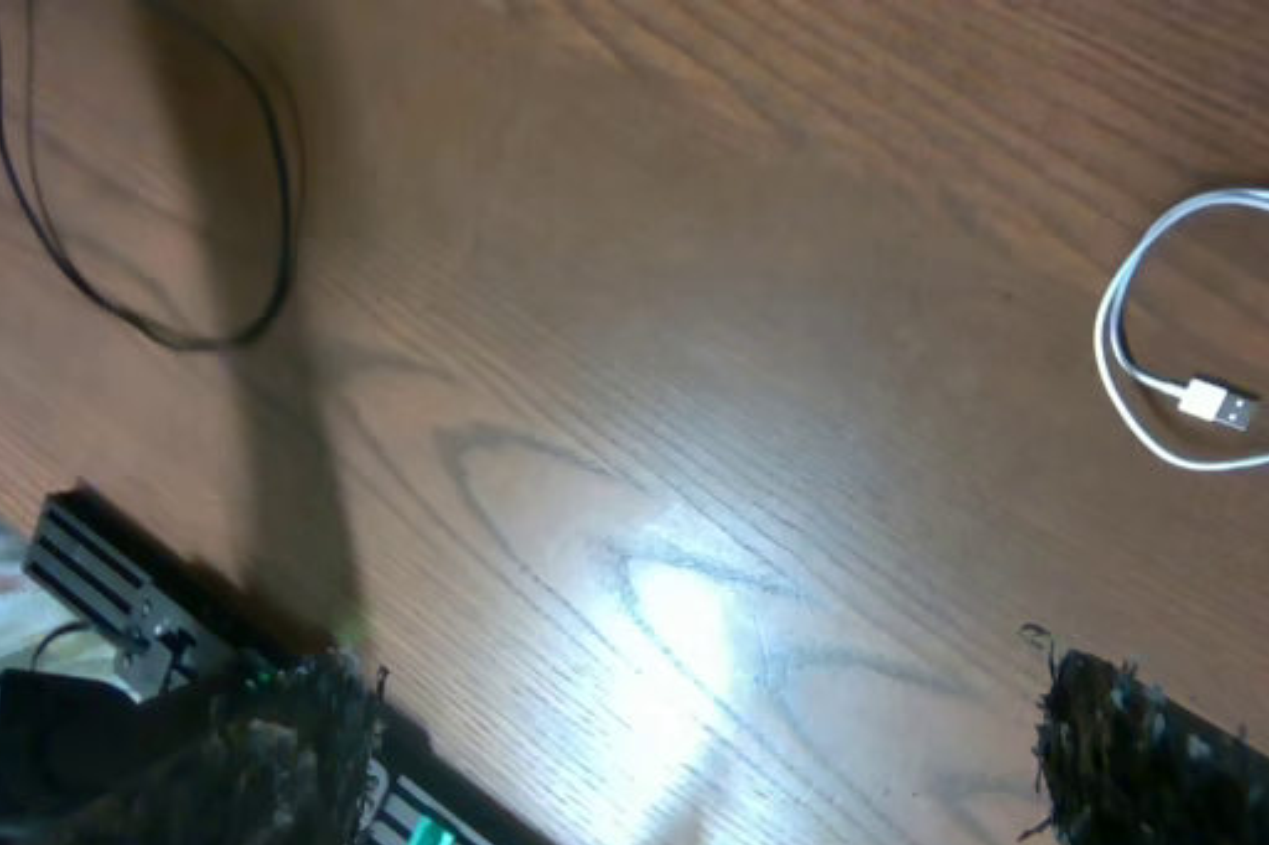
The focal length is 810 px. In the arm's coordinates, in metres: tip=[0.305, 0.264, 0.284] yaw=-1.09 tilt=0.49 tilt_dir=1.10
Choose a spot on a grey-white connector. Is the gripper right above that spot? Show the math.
Grey-white connector: pixel (1215, 405)
Spot straight below the gripper: (875, 498)
Offset right in the picture ≈ 0.136 m
Offset up in the picture ≈ 0.044 m
Picture right, in the arm's axes = (cos(yaw), sin(yaw)) = (cos(-1.09), sin(-1.09)) = (0.462, -0.887)
Picture up, in the arm's axes = (-sin(yaw), cos(yaw)) = (0.887, 0.462)
Move = offset right × picture right + offset up × picture up = 0.136 × (0.462, -0.887) + 0.044 × (0.887, 0.462) = (0.102, -0.100) m
New position = tip + move = (0.305, 0.264) + (0.102, -0.100) = (0.407, 0.164) m
Distance to move = √(0.102² + (-0.100)²) = 0.143 m
Lined up (within 0.02 m)? 0.143 ≥ 0.02, so no
